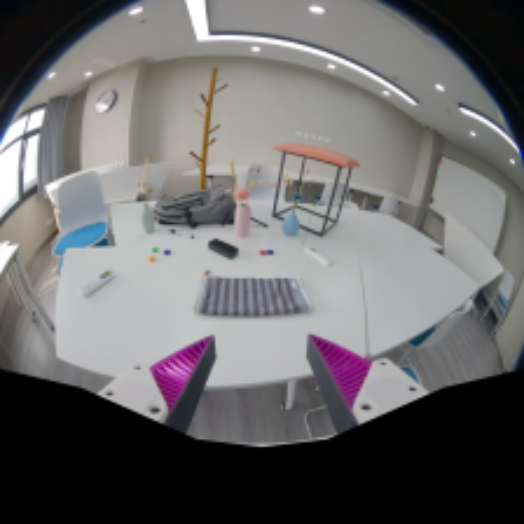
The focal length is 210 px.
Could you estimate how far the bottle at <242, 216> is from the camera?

About 93.8 cm

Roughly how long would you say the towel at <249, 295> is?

About 34.9 cm

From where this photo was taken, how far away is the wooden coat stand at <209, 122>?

About 121.8 cm

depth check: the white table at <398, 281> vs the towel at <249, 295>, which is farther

The white table

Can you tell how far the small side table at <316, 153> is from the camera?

About 88.5 cm

